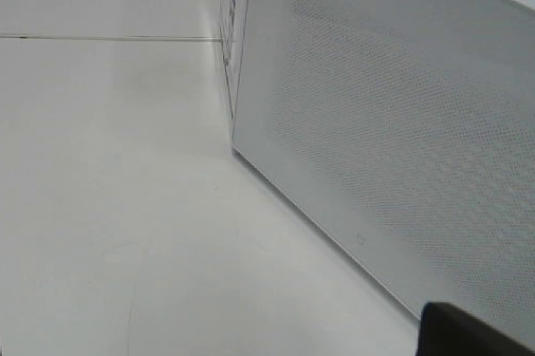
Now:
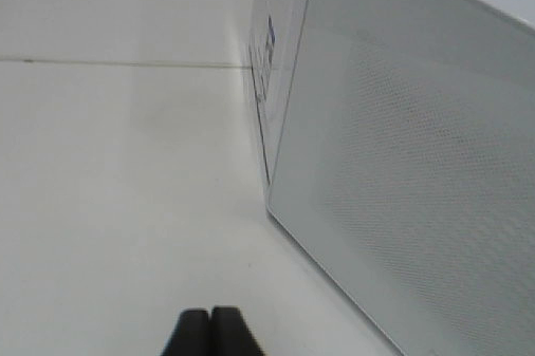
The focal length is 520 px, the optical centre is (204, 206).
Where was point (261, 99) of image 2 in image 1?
[228, 61]
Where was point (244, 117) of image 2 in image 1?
[214, 80]
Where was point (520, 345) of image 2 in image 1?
[419, 212]
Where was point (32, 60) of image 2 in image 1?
[26, 37]
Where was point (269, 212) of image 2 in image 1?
[233, 149]
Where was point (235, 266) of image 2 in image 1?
[204, 191]
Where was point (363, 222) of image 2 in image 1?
[304, 138]
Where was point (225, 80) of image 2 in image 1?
[198, 51]
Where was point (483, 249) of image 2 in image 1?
[387, 136]
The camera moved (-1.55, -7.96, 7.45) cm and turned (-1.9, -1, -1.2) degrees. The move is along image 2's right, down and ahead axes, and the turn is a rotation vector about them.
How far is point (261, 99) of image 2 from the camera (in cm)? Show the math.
In image 1: (228, 61)
Lens distortion: small
Corrected for the turn = (228, 61) rotated by (1.9, 1, 1.2) degrees = (241, 43)
Parallax in y = 43 - 99 = -56 px
Pixels from centre = 43 - 206 = -163 px
Depth = (focal length · move down - pixels from centre · move ahead) / parallax = (520 · (-7.96) - (-163) · 7.45) / (-56) = (-4139.2 - (-1214.35)) / (-56) = -2924.85 / (-56) = 52.2 cm
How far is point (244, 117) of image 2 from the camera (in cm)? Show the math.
In image 1: (214, 80)
Lens distortion: small
Corrected for the turn = (214, 80) rotated by (1.9, 1, 1.2) degrees = (226, 62)
Parallax in y = 62 - 117 = -55 px
Pixels from centre = 62 - 206 = -144 px
Depth = (focal length · move down - pixels from centre · move ahead) / parallax = (520 · (-7.96) - (-144) · 7.45) / (-55) = (-4139.2 - (-1072.8)) / (-55) = -3066.4 / (-55) = 55.8 cm
